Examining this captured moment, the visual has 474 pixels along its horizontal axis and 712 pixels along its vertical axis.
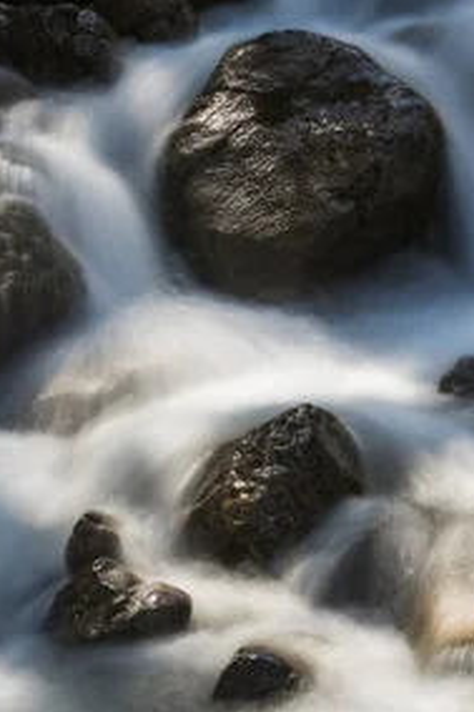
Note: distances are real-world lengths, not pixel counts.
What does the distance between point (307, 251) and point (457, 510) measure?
2.64 metres

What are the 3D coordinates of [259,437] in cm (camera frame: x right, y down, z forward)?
(9, 32, 614)

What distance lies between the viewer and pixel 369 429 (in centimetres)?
672

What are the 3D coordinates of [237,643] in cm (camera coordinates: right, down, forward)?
(0, 102, 542)

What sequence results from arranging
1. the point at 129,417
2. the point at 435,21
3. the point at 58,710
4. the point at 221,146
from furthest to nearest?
the point at 435,21 > the point at 221,146 > the point at 129,417 > the point at 58,710

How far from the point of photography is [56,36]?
32.4 ft

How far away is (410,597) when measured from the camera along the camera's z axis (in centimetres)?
563

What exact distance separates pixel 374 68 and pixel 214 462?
3339 mm

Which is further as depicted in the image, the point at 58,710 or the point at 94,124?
the point at 94,124

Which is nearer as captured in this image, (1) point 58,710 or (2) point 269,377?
(1) point 58,710

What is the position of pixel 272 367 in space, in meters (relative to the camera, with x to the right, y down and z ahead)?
(0.18, 0.06, 7.79)

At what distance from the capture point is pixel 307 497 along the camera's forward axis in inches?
237

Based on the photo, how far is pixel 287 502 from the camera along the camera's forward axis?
5.98 meters

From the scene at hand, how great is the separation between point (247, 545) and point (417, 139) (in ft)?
11.1

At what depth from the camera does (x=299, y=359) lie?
311 inches

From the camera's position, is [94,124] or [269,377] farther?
[94,124]

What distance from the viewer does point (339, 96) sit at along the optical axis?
8657 millimetres

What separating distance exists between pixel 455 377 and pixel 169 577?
2.03 meters

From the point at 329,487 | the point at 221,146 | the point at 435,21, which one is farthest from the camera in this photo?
the point at 435,21

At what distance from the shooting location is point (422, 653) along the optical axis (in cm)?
534

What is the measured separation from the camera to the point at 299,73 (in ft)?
28.7

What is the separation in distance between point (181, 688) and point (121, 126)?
497 cm

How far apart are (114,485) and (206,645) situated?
1.38m
